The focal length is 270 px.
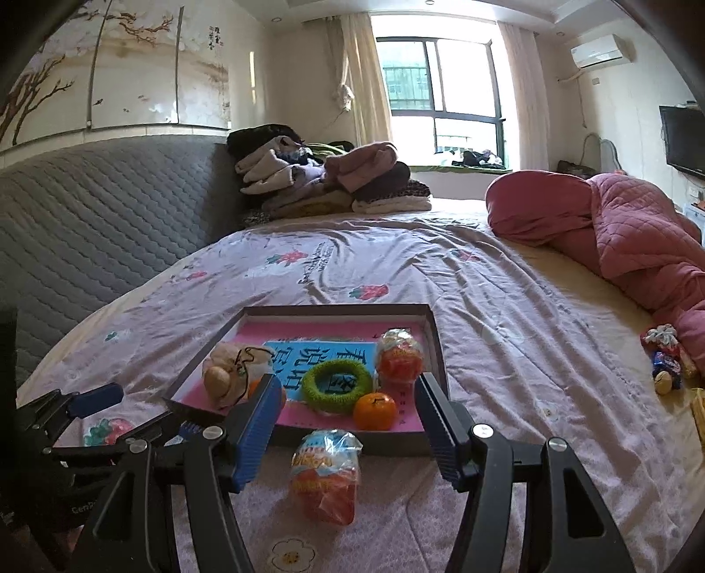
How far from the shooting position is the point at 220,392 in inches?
10.32

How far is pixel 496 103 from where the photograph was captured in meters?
2.34

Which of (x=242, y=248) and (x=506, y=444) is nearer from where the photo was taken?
(x=506, y=444)

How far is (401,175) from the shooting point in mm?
1152

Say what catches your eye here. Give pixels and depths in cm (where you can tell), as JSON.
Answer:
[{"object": "pink quilt", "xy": [626, 229]}, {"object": "egg", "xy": [326, 476], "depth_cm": 14.9}]

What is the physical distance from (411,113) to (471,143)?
33.80 inches

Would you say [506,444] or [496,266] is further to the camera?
[496,266]

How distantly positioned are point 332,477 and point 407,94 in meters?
3.81

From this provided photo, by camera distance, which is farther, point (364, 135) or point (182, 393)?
point (364, 135)

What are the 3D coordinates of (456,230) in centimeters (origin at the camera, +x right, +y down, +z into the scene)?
(32.6, -23.8, 75.5)

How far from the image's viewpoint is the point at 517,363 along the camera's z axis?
0.898 ft

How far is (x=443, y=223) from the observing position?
0.83 m

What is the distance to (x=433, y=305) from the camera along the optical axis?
435 millimetres

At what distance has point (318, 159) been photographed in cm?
149.8

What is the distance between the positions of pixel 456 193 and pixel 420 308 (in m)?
2.69

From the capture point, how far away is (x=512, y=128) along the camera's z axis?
2124mm

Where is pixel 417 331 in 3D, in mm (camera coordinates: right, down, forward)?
(95, 32, 369)

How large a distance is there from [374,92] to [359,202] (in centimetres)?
175.5
